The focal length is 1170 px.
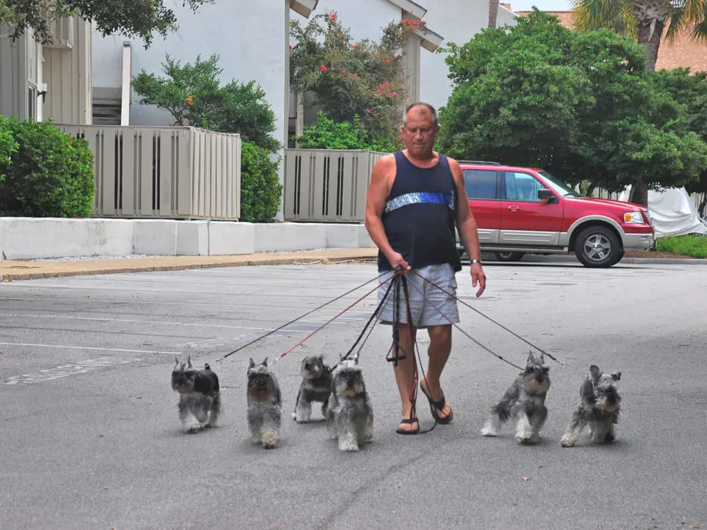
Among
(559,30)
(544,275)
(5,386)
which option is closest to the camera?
(5,386)

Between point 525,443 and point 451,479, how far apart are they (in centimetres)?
94

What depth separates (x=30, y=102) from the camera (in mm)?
24895

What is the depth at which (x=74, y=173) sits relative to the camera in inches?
830

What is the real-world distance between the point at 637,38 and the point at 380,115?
11155 millimetres

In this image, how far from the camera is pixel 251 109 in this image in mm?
29069

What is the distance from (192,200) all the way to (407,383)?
57.0 ft

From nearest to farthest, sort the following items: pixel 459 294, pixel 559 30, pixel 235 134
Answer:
pixel 459 294 → pixel 235 134 → pixel 559 30

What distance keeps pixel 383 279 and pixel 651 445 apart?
1.77 metres

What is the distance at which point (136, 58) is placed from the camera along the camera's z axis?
3028cm

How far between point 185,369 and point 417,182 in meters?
1.68

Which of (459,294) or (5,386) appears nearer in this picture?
(5,386)

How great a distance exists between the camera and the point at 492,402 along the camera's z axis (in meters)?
7.75

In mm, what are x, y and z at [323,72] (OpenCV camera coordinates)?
(-882, -5566, 33797)

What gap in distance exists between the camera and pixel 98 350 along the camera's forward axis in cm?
985

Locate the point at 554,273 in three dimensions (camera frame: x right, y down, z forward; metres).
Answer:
(3.84, 0.16, 22.23)

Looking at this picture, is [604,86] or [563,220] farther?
[604,86]

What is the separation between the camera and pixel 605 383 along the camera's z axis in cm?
616

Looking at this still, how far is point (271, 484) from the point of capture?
5436mm

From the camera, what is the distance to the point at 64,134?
20.8m

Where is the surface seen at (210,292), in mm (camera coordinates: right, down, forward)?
(-1925, 363, 15716)

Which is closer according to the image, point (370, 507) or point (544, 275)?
point (370, 507)

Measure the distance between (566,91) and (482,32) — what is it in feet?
15.8
